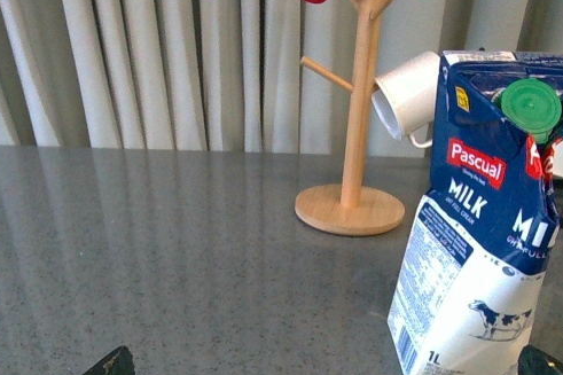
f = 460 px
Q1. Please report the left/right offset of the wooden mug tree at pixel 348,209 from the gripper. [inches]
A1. I'd say 2.9 in to the right.

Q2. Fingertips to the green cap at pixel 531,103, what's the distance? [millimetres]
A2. Around 190 mm to the green cap at pixel 531,103.

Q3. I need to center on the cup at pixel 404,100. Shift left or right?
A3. The cup at pixel 404,100? right.

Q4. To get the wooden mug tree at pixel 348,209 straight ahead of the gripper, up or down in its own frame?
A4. For pointing at the wooden mug tree at pixel 348,209, the required vertical shift in the end effector's frame is down.

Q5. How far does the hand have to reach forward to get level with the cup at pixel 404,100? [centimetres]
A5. Looks like 38.9 cm.

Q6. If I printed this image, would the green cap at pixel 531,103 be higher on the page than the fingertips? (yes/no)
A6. Yes.

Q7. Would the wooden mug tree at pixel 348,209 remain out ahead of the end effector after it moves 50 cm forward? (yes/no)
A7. No

